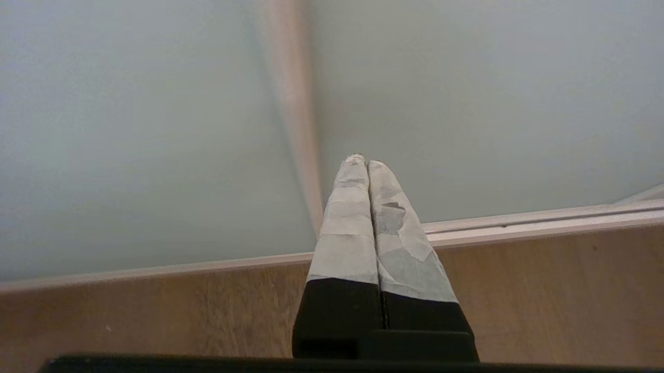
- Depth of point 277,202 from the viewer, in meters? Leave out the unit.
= 0.499
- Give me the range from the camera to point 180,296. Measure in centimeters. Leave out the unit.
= 85.1
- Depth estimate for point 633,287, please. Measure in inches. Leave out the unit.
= 35.9
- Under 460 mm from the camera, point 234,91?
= yep
